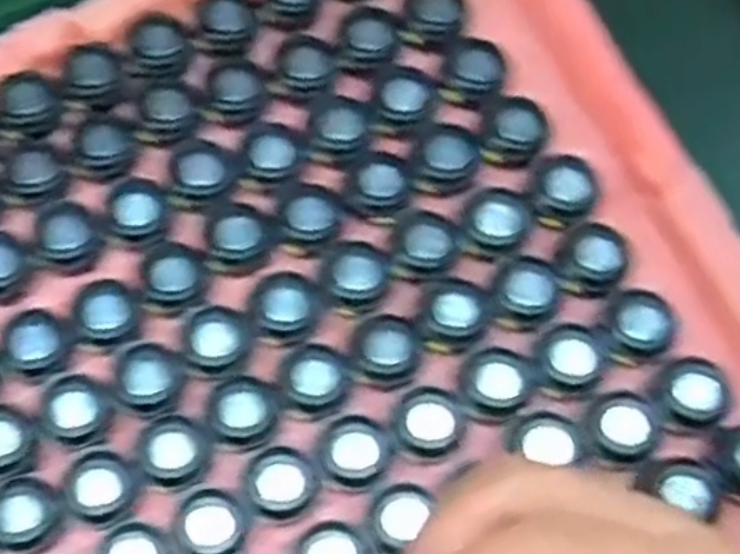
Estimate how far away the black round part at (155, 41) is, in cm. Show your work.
Endpoints: (128, 49), (191, 49)
True span ≈ 2.7 cm
Span in the image = 191 − 128 = 63 px
Focal length ≈ 930 px
Depth = focal length × true span / span in the image = 930 × 2.7 / 63 = 39.9 cm
